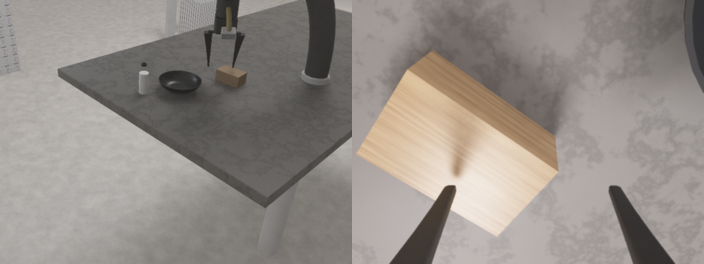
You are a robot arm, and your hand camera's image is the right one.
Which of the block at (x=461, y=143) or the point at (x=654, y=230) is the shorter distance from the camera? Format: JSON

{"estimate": "block at (x=461, y=143)"}

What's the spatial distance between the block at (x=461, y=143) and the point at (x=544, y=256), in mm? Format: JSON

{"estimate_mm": 122}

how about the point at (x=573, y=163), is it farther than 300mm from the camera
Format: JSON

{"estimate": false}

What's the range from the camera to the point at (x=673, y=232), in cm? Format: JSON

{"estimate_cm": 22.2}

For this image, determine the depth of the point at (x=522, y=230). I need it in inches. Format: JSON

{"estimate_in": 8.9}

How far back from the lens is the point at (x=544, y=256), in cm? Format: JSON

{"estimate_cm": 23.5}

